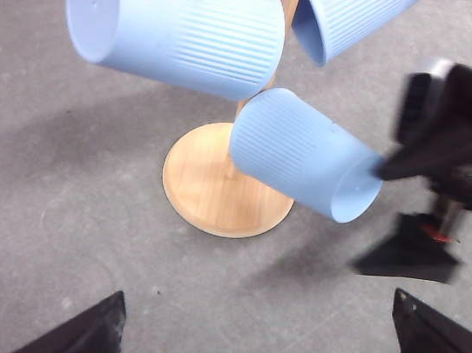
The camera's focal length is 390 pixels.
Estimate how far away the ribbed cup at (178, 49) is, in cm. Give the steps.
Real size ~ 12.3 cm
Endpoints: (77, 49), (281, 49)
Apparent size = 281 - 77 = 204 px
Depth = focal length * real size / apparent size = 390 * 12.3 / 204 = 23.5 cm
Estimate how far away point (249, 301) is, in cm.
39.1
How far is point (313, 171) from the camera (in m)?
0.282
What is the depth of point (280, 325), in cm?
38.5
